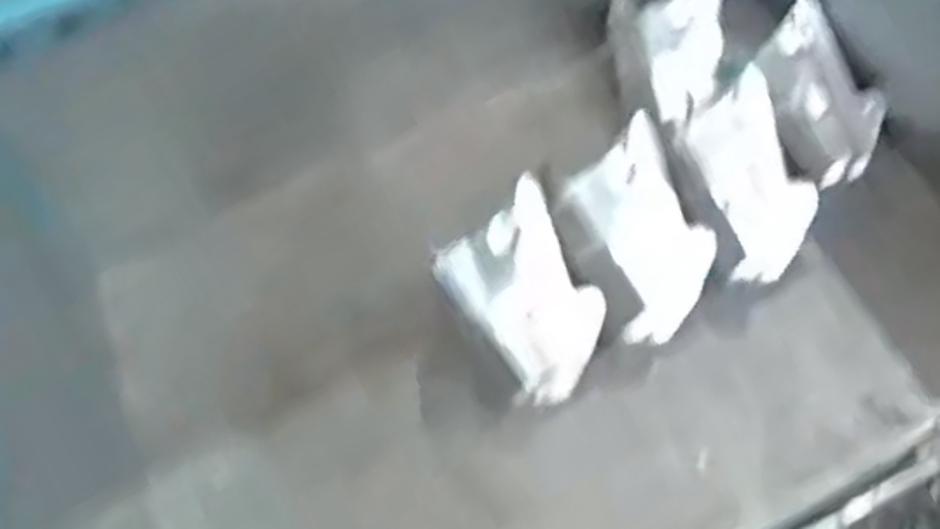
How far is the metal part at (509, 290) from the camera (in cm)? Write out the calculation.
Endpoints: (455, 242), (570, 398)
Physical span ≈ 20.7 cm
Apparent span = √((570 − 455)² + (398 − 242)²) = 194 px
Focal length ≈ 1040 px
Depth = focal length × physical span / apparent span = 1040 × 20.7 / 194 = 111.0 cm
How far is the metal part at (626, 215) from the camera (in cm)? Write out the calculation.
Endpoints: (583, 169), (674, 337)
Physical span ≈ 21.0 cm
Apparent span = √((674 − 583)² + (337 − 169)²) = 191 px
Depth = focal length × physical span / apparent span = 1040 × 21.0 / 191 = 114.3 cm
